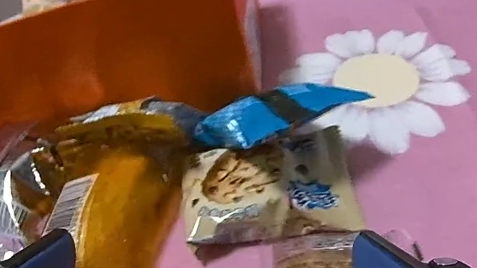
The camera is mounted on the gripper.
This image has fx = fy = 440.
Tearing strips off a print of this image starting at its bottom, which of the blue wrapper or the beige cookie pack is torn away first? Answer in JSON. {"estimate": "the beige cookie pack"}
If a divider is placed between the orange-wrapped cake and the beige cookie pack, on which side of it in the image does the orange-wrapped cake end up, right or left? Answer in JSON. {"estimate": "left"}
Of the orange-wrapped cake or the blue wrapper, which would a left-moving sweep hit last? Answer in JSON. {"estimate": "the orange-wrapped cake"}
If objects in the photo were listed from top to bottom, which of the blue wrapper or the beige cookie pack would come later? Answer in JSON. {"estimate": "the beige cookie pack"}
